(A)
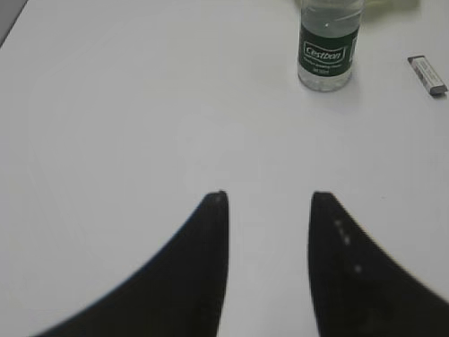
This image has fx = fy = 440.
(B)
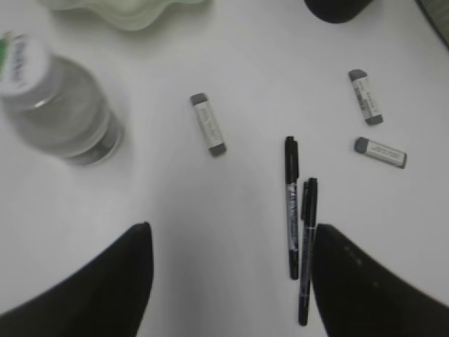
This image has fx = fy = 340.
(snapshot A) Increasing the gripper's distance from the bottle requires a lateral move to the left.
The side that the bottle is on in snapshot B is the left.
